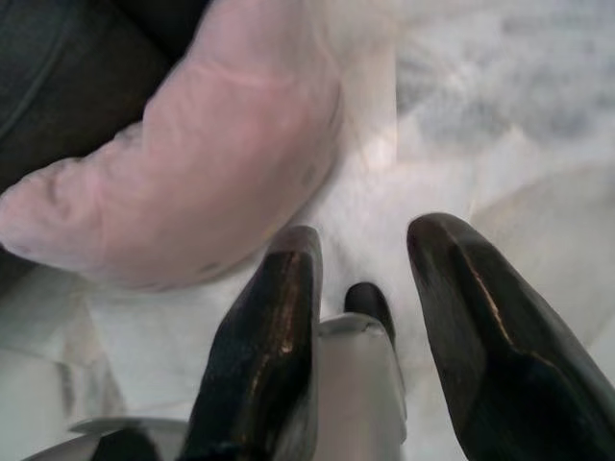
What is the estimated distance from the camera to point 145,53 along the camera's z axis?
381 millimetres

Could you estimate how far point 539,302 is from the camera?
6.4 centimetres

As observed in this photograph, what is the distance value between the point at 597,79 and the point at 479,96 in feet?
0.607

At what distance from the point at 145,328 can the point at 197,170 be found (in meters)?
0.454

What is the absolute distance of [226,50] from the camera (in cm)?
37.6

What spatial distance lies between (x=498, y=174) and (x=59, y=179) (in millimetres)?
622

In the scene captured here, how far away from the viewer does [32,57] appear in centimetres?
32.1

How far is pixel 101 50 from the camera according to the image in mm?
345

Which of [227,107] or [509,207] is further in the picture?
[509,207]

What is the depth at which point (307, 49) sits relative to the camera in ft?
1.364

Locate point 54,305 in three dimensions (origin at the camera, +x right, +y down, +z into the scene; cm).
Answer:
(-52.1, 17.7, 80.2)

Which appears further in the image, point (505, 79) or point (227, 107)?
point (505, 79)

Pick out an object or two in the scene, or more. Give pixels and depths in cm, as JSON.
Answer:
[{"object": "pillow", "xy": [201, 182], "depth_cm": 41.3}]

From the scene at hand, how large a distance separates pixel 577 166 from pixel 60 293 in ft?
3.263

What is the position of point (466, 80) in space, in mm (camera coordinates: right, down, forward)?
(274, -239, 659)

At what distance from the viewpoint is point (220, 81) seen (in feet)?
1.268

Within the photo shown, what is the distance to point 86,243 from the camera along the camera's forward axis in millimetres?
409
